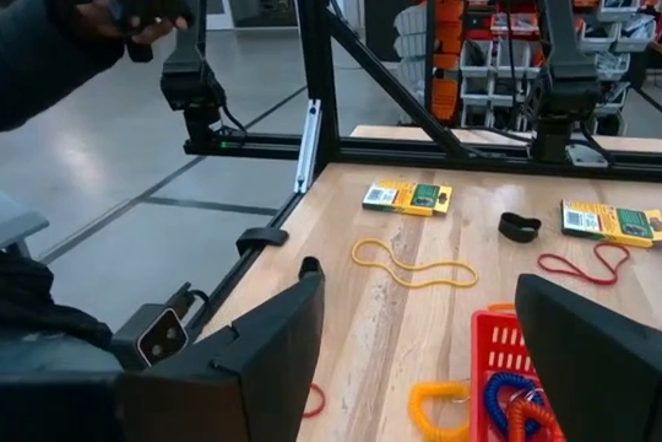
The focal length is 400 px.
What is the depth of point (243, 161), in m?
2.748
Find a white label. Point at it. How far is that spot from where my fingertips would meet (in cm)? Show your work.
Where the fingertips would meet: pixel (419, 290), depth ≈ 10.9 cm
White label: pixel (579, 220), depth ≈ 49.3 cm
Ahead = object depth - fingertip depth = 49.3 - 10.9 = 38.4 cm
Right of the fingertips ≈ 23.7 cm
Down from the fingertips ≈ -2.1 cm
Straight-line distance = √(ahead² + right² + down²) = √(38.4² + 23.7² + (-2.1)²) = 45.2 cm
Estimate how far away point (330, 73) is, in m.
0.612
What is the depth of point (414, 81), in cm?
266.7
